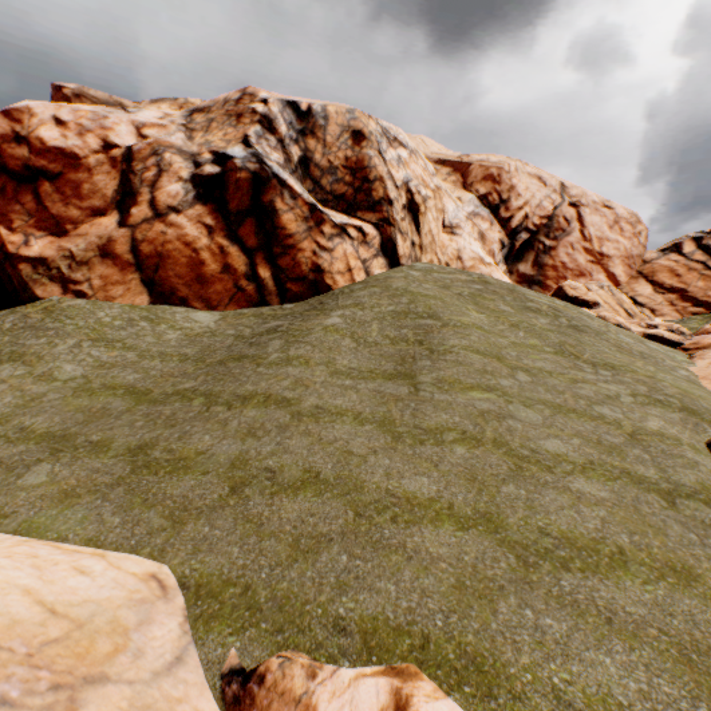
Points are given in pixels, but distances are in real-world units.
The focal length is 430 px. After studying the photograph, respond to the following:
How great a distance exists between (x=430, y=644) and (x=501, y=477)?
461cm

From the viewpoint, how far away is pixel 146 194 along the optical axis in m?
23.5

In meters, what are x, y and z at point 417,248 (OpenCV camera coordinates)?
(4.66, -8.20, 32.65)

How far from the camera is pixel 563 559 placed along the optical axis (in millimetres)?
7709

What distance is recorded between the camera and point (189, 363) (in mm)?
17805

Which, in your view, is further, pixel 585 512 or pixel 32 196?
pixel 32 196

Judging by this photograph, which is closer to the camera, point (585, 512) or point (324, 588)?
point (324, 588)

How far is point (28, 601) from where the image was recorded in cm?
564

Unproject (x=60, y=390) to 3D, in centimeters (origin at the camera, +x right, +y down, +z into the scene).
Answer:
(-1100, 128, 1569)

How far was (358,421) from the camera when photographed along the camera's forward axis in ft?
40.5

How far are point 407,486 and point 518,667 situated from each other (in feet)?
13.2

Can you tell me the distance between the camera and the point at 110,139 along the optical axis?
79.2 feet

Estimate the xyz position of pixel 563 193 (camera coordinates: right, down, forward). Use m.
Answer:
(24.51, -19.24, 51.09)

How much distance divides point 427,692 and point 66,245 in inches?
1015

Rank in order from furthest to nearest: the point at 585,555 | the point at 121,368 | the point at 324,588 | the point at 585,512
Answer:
the point at 121,368 > the point at 585,512 > the point at 585,555 > the point at 324,588

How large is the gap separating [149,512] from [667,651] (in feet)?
30.7

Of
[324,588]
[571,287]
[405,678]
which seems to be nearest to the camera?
[405,678]

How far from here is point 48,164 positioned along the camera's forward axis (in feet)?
74.9

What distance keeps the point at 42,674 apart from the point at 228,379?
10.9m

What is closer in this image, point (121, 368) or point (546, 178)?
point (121, 368)

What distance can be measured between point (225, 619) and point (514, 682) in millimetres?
4236

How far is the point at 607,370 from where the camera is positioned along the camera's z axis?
57.5 feet

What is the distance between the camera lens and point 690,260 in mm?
51438
